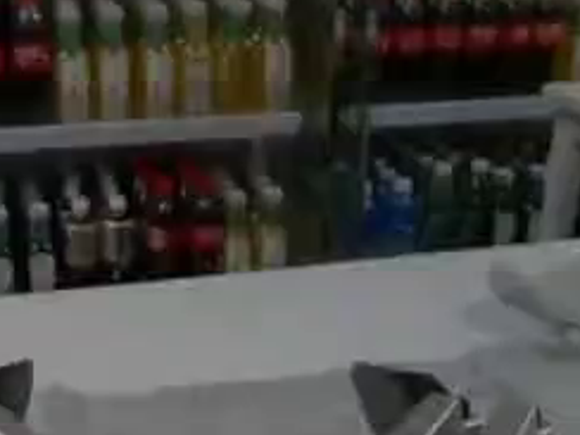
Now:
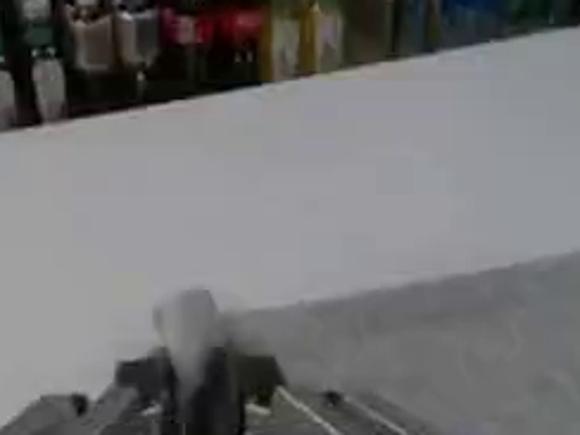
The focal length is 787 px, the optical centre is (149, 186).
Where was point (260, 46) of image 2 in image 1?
[217, 257]
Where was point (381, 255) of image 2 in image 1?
[204, 365]
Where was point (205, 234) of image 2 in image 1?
[115, 349]
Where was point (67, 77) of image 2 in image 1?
[57, 268]
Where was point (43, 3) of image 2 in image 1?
[45, 207]
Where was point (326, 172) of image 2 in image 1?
[189, 324]
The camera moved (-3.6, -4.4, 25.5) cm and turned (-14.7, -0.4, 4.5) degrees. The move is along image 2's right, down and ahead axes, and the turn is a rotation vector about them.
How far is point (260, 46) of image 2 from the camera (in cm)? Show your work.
Same point in image 1: (217, 257)
Lens distortion: small
With the camera's turn undone = (217, 257) rotated by (14.7, 0.4, -4.5) degrees = (221, 48)
Shift in x = 221 − 260 = -39 px
Pixels from centre = 221 − 149 = 72 px
Depth = (focal length × move right − pixels from centre × move ahead) / shift = (787 × (-3.6) − 72 × 25.5) / (-39) = (-2833.2 − 1836) / (-39) = -4669.2 / (-39) = 119.7 cm
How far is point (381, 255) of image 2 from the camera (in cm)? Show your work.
Same point in image 1: (204, 365)
Lens distortion: small
With the camera's turn undone = (204, 365) rotated by (14.7, 0.4, -4.5) degrees = (214, 155)
Shift in x = 214 − 381 = -167 px
Pixels from centre = 214 − 149 = 65 px
Depth = (focal length × move right − pixels from centre × move ahead) / shift = (787 × (-3.6) − 65 × 25.5) / (-167) = (-2833.2 − 1657.5) / (-167) = -4490.7 / (-167) = 26.9 cm
